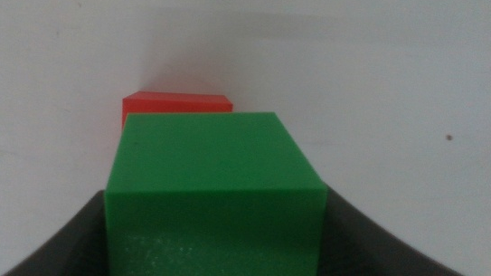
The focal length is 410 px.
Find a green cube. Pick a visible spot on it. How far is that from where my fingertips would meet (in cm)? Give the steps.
Where the fingertips would meet: pixel (218, 213), depth ≈ 11.9 cm
Green cube: pixel (216, 189), depth ≈ 9.8 cm
Forward = object depth - fingertip depth = 9.8 - 11.9 = -2.1 cm
Right of the fingertips ≈ -0.1 cm
Down from the fingertips ≈ -1.1 cm
Distance = sqrt(forward^2 + right^2 + down^2) = sqrt((-2.1)^2 + (-0.1)^2 + (-1.1)^2) = 2.4 cm
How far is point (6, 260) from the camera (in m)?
0.242
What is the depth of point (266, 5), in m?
0.231
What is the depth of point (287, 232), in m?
0.102
